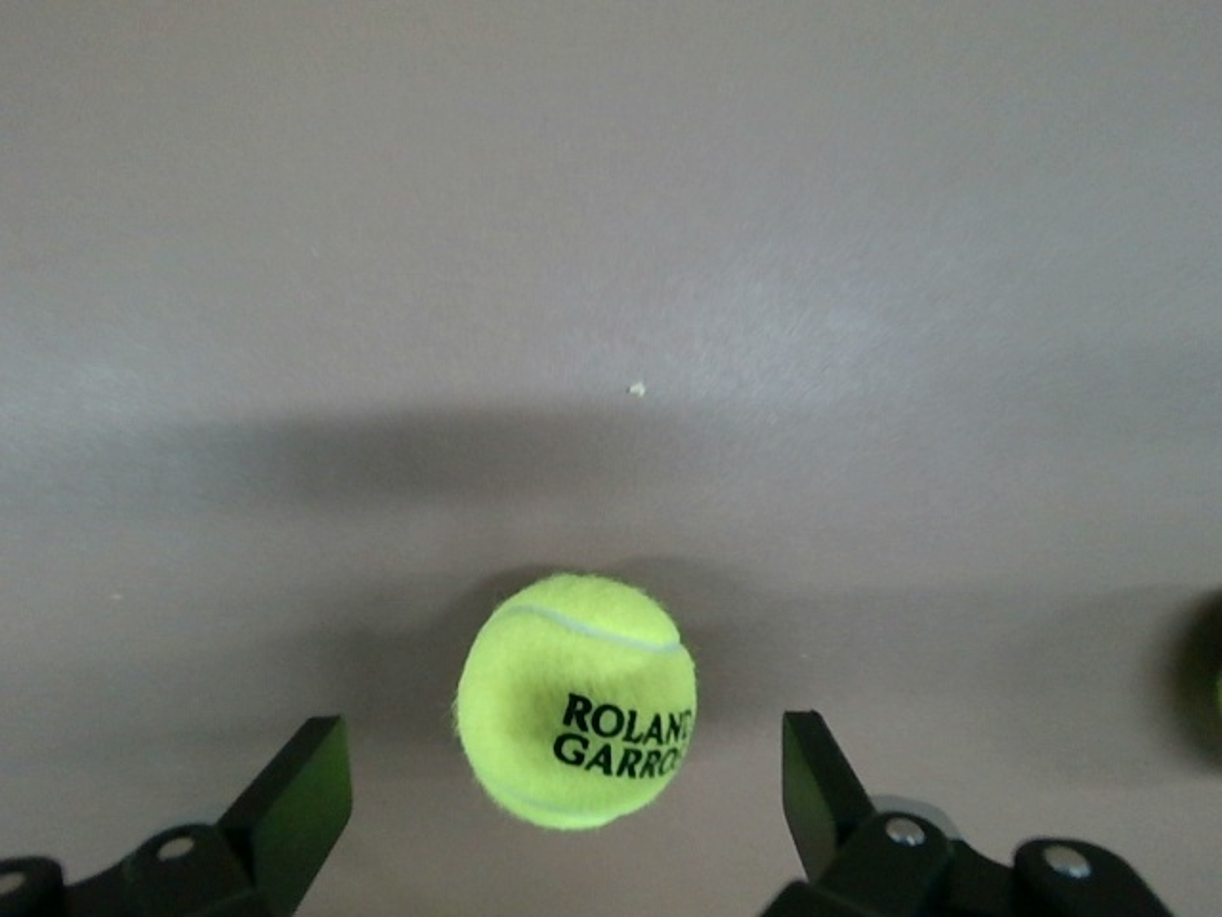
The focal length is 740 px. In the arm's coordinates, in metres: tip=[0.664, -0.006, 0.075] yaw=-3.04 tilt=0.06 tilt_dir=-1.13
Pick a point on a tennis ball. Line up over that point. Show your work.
Tennis ball: pixel (575, 707)
Spot straight below the gripper: (572, 697)
Gap right in the image ≈ 0.001 m
Gap up in the image ≈ -0.002 m
Image right, in the arm's axes = (cos(yaw), sin(yaw)) = (cos(-3.04), sin(-3.04)) = (-0.995, -0.101)
Image up, in the arm's axes = (-sin(yaw), cos(yaw)) = (0.101, -0.995)
Move = gap right × image right + gap up × image up = 0.001 × (-0.995, -0.101) + (-0.002) × (0.101, -0.995) = (-0.001, 0.002) m
New position = tip + move = (0.664, -0.006) + (-0.001, 0.002) = (0.663, -0.004) m
Length of the move = √((-0.001)² + 0.002²) = 0.002 m
Lined up already (within 0.02 m)? 0.002 < 0.02, so yes
